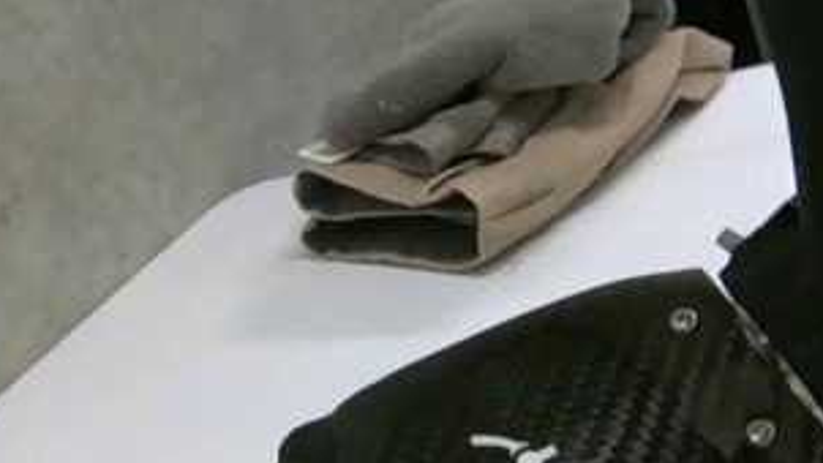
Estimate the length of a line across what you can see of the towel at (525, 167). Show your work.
Actual span ≈ 28.2 cm
Edges: (310, 250), (709, 97)
Span in pixels = √((709 - 310)² + (250 - 97)²) = 427 px
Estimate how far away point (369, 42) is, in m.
1.23
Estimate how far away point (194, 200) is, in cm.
97.6
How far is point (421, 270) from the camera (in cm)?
64.6
